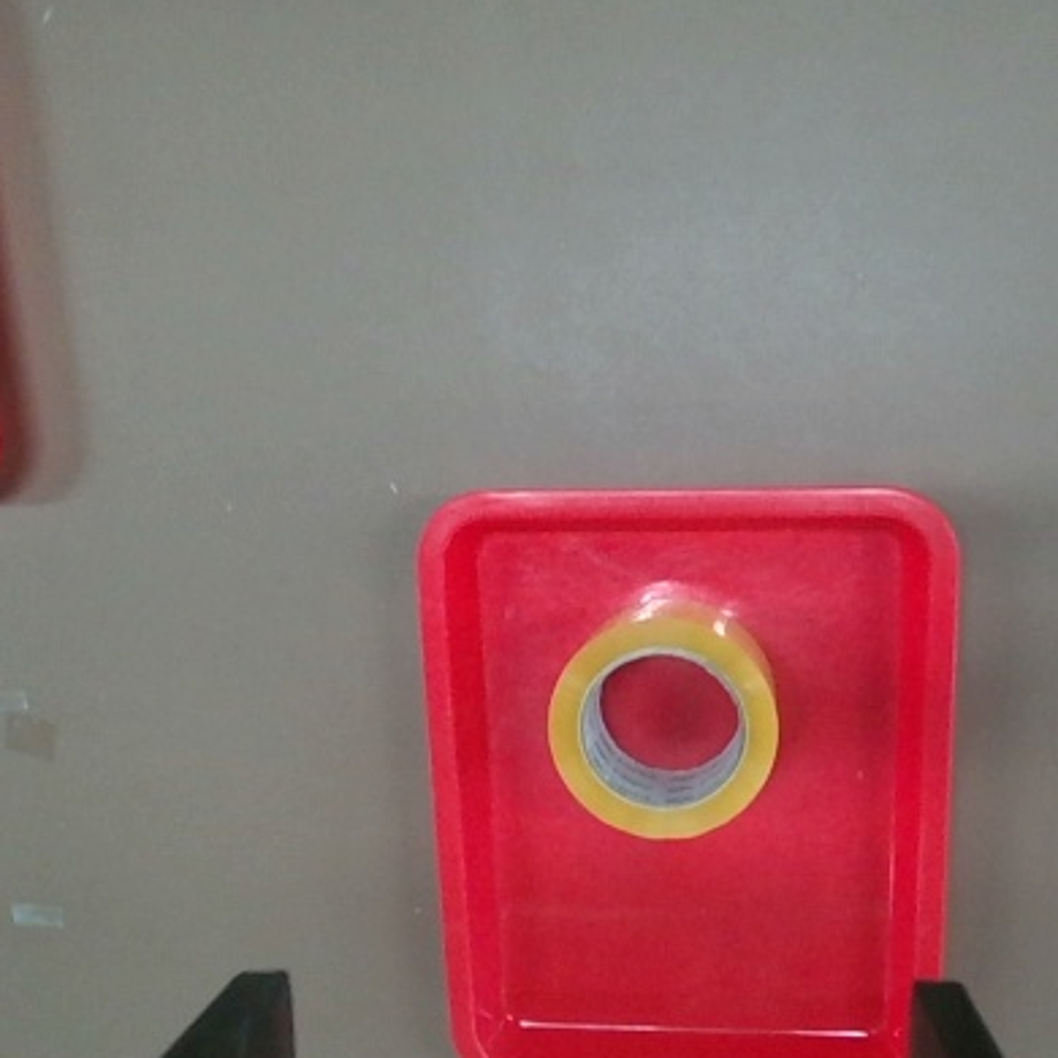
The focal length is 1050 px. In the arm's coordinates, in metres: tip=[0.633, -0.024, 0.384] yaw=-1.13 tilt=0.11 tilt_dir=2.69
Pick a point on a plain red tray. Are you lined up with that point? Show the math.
Plain red tray: at (741, 958)
Spot straight below the gripper: (715, 600)
Gap right in the image ≈ 0.014 m
Gap up in the image ≈ -0.203 m
Image right, in the arm's axes = (cos(yaw), sin(yaw)) = (cos(-1.13), sin(-1.13)) = (0.427, -0.904)
Image up, in the arm's axes = (-sin(yaw), cos(yaw)) = (0.904, 0.427)
Move = gap right × image right + gap up × image up = 0.014 × (0.427, -0.904) + (-0.203) × (0.904, 0.427) = (-0.178, -0.099) m
Goal = tip + move = (0.633, -0.024) + (-0.178, -0.099) = (0.455, -0.123) m
Length of the move = √((-0.178)² + (-0.099)²) = 0.204 m
Lined up (within 0.02 m)? 0.204 ≥ 0.02, so no
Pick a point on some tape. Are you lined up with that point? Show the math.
Tape: at (652, 801)
Spot straight below the gripper: (715, 600)
Gap right in the image ≈ -0.030 m
Gap up in the image ≈ -0.094 m
Image right, in the arm's axes = (cos(yaw), sin(yaw)) = (cos(-1.13), sin(-1.13)) = (0.427, -0.904)
Image up, in the arm's axes = (-sin(yaw), cos(yaw)) = (0.904, 0.427)
Move = gap right × image right + gap up × image up = -0.030 × (0.427, -0.904) + (-0.094) × (0.904, 0.427) = (-0.098, -0.013) m
Goal = tip + move = (0.633, -0.024) + (-0.098, -0.013) = (0.535, -0.037) m
Length of the move = √((-0.098)² + (-0.013)²) = 0.099 m
Lined up (within 0.02 m)? 0.099 ≥ 0.02, so no
